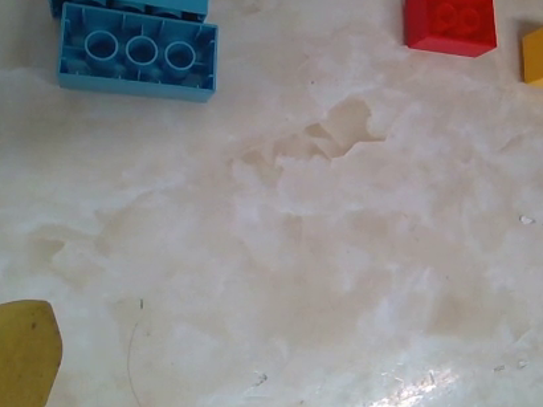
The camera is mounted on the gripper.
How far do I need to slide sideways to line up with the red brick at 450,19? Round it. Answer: 7 cm to the right
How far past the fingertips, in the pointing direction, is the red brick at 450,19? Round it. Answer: 22 cm
